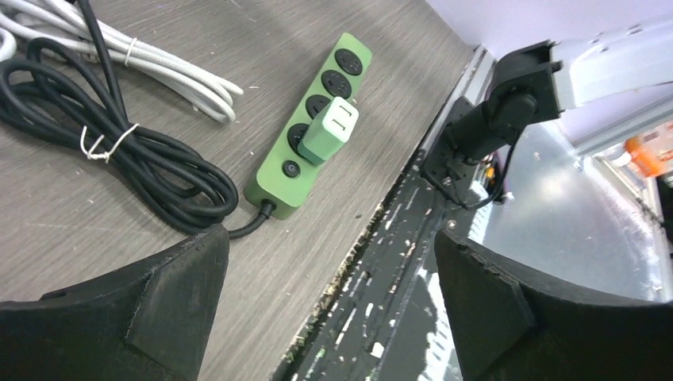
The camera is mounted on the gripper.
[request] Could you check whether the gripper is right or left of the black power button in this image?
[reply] right
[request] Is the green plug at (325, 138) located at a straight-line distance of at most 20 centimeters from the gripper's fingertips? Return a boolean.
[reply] true
